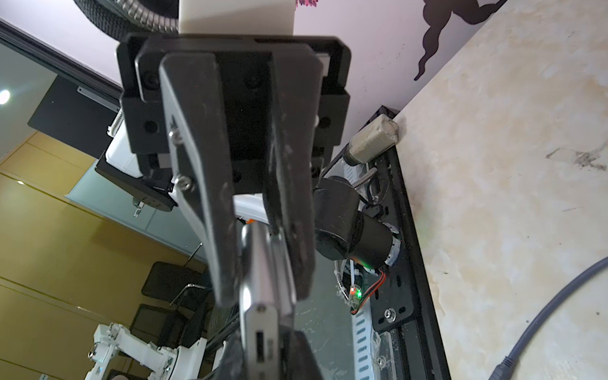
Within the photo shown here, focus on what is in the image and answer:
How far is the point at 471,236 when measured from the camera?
0.377m

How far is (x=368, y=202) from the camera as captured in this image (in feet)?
1.772

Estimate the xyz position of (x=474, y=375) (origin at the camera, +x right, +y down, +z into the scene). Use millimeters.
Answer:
(150, 154, 315)

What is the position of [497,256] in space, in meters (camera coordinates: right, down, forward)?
(0.188, 0.059, 0.343)

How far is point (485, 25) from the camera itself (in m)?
0.506

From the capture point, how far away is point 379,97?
27.03 inches

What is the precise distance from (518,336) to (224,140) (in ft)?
1.030

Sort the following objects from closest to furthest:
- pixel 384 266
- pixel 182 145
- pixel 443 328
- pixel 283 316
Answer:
pixel 283 316
pixel 182 145
pixel 443 328
pixel 384 266

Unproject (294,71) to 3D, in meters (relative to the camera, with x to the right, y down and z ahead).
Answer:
(-0.004, -0.042, 0.120)

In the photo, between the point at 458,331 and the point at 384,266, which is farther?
the point at 384,266

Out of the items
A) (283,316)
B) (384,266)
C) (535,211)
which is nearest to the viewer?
(283,316)

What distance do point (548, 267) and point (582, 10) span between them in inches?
10.74

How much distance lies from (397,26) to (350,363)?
527 mm

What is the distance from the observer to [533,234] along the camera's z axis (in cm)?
32.3

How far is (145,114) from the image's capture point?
0.447 feet

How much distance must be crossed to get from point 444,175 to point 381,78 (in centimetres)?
28.3

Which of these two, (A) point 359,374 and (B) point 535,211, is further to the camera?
(A) point 359,374

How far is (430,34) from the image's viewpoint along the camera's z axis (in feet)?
1.967

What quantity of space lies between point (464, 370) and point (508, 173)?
0.193m

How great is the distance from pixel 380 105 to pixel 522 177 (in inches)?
15.05

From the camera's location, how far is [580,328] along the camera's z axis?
267 millimetres

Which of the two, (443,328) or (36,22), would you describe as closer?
(443,328)

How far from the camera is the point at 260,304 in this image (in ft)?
0.279
